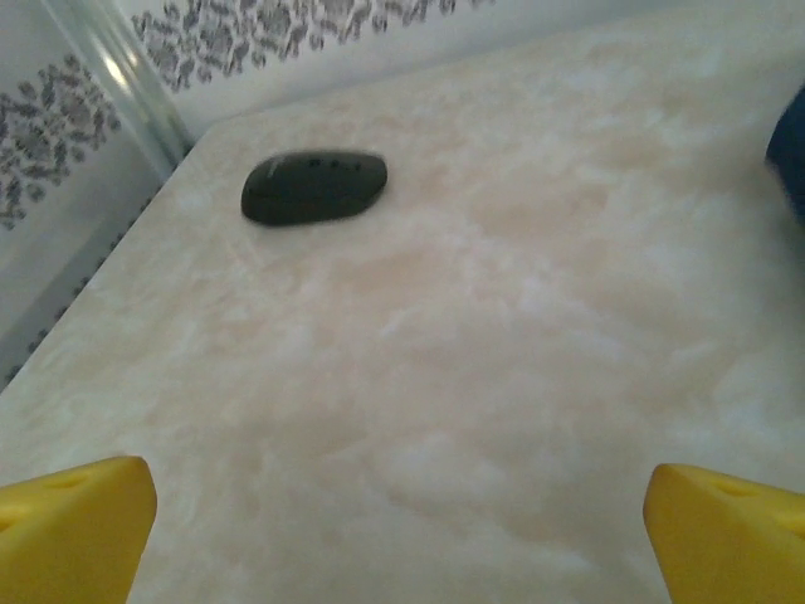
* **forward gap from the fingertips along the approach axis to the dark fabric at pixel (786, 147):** 0.112 m.
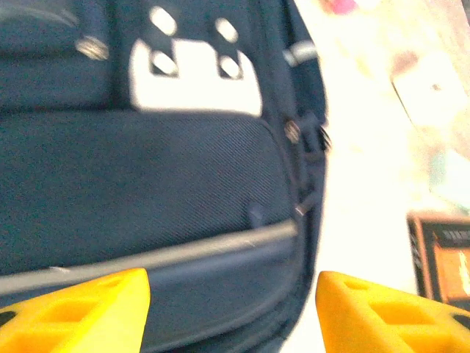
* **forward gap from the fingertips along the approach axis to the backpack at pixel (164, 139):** 0.143 m.
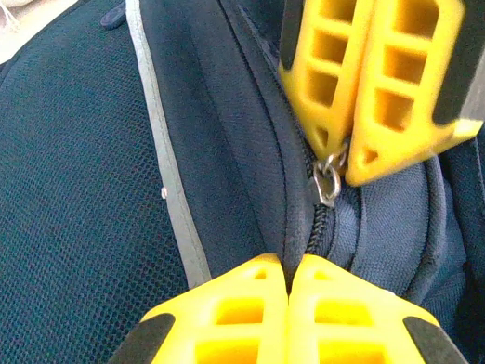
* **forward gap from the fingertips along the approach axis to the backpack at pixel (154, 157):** 0.057 m.
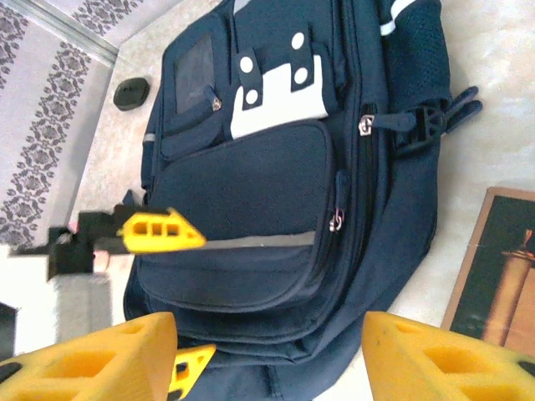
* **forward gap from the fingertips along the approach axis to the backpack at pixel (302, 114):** 0.221 m.
